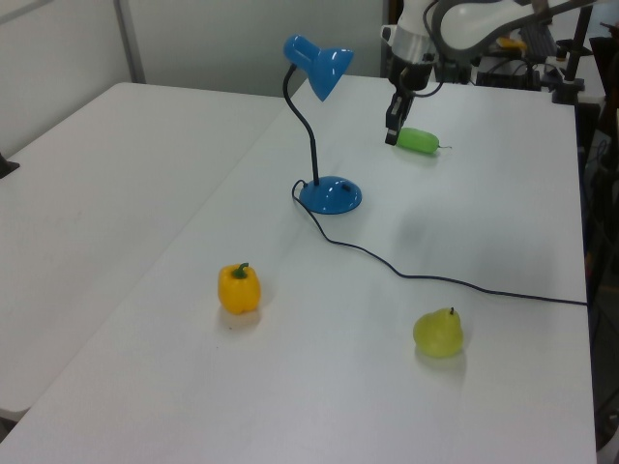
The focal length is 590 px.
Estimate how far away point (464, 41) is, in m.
0.901
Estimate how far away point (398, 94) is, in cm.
108.9
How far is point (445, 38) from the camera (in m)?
0.913
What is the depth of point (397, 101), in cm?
109.5
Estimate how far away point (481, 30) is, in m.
0.888
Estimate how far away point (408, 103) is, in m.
1.112
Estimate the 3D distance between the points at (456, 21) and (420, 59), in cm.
15.0
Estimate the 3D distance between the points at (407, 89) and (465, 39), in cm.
19.3
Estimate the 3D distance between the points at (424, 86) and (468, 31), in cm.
20.1
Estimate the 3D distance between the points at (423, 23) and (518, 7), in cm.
18.4
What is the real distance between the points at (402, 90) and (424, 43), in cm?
9.4
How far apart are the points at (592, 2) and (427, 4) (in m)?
0.256
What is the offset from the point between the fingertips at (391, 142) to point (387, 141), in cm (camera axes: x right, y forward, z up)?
-0.9, -1.1, 0.0
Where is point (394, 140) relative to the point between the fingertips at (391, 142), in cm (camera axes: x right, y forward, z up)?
0.3, -2.0, 0.1
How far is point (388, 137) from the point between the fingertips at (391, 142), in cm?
2.1
